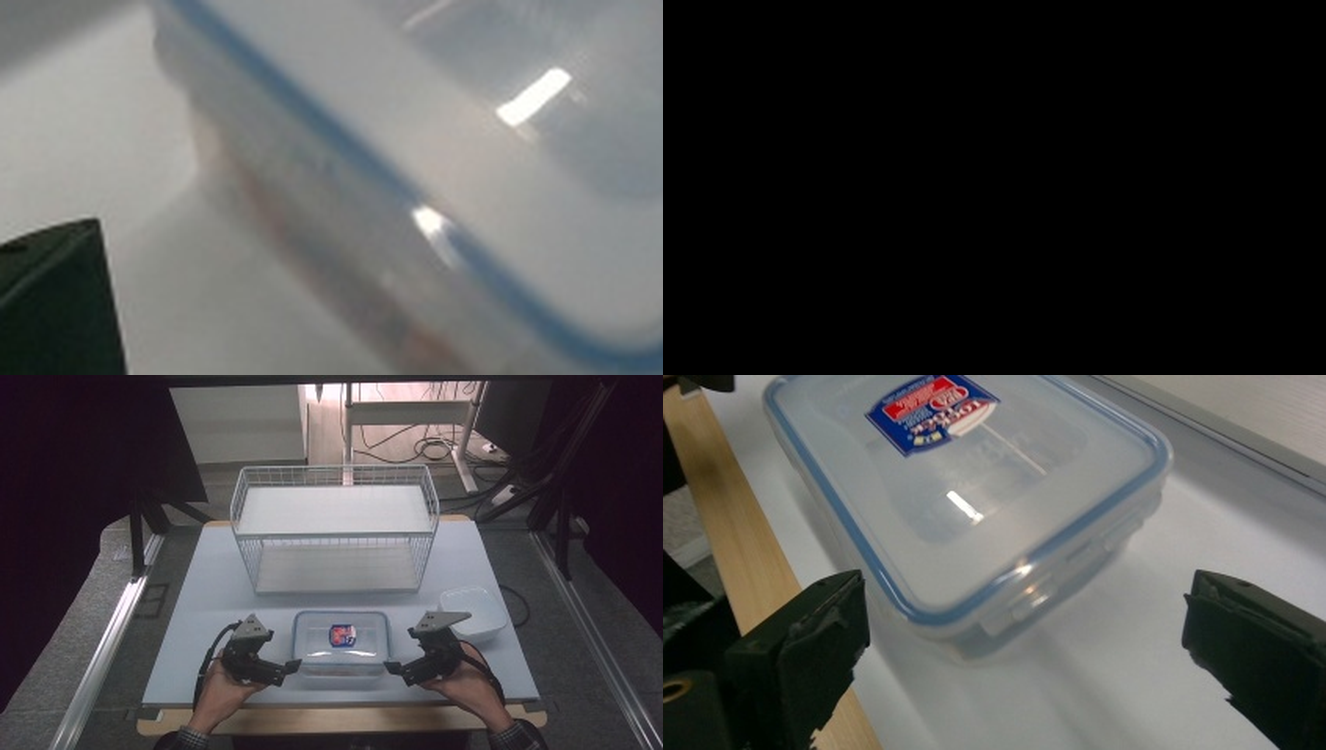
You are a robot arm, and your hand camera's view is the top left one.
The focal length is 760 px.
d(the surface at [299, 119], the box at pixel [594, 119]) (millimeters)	53
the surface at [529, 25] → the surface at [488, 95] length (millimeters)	20
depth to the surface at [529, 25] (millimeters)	147
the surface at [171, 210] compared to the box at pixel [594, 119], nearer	box at pixel [594, 119]
